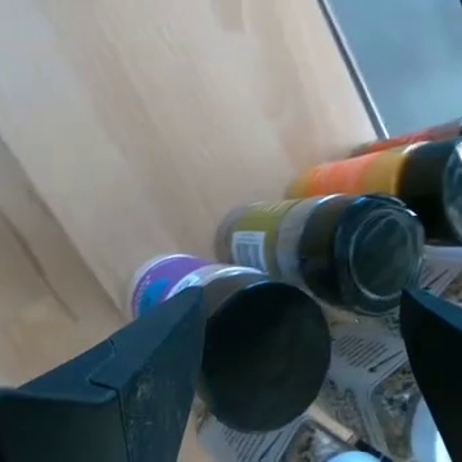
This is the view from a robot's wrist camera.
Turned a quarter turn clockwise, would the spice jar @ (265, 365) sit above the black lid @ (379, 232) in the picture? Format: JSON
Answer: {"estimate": "yes"}
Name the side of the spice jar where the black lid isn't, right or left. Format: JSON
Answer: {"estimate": "left"}
